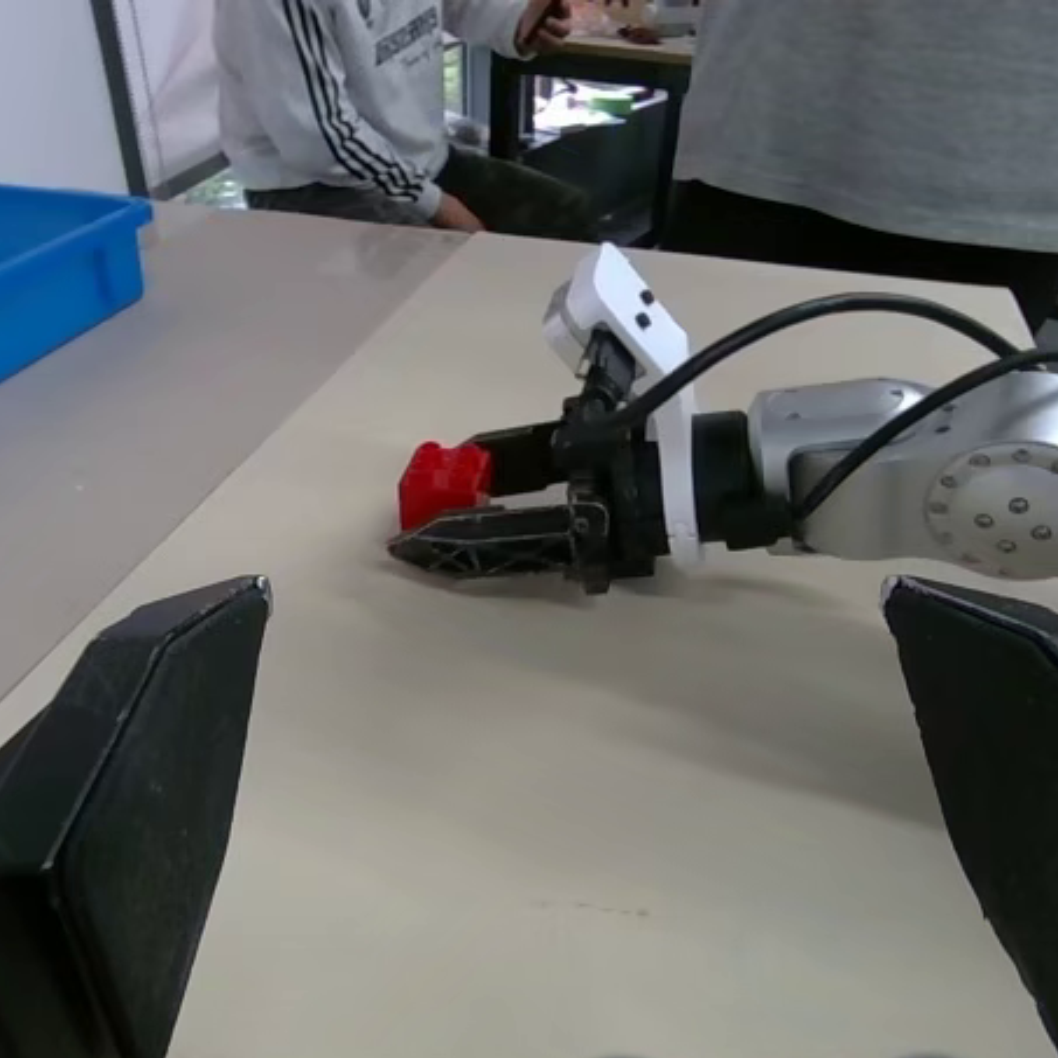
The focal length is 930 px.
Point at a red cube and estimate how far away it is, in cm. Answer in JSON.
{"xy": [447, 479], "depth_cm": 35.1}
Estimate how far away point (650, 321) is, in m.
0.32
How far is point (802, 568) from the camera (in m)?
0.36
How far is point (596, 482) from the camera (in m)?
0.32
